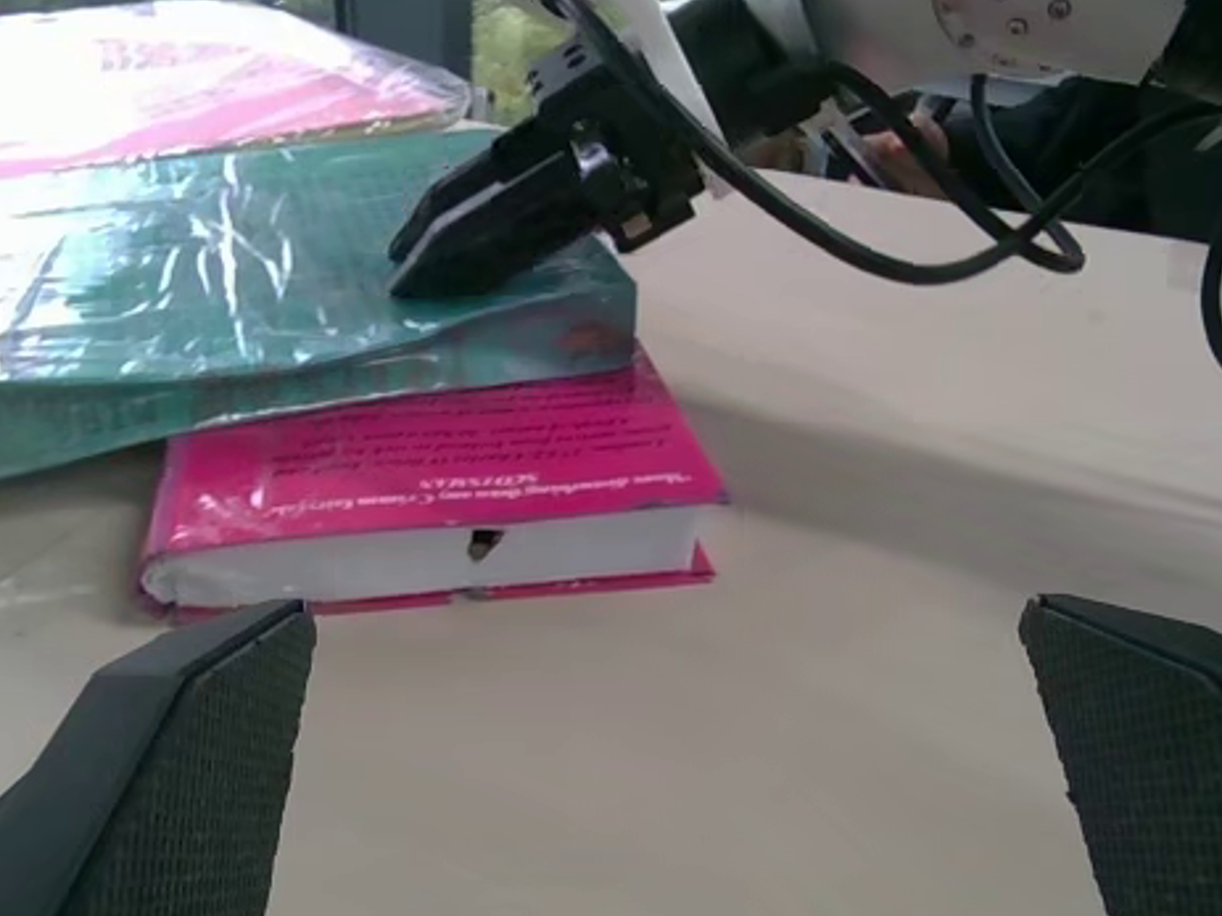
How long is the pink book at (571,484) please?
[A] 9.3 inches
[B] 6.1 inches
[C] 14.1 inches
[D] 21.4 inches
B
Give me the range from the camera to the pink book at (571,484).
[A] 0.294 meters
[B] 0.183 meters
A
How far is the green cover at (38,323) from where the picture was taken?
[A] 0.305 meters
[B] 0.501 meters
A
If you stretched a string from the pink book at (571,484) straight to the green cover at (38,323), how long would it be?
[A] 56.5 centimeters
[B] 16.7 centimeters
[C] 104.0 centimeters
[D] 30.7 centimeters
B
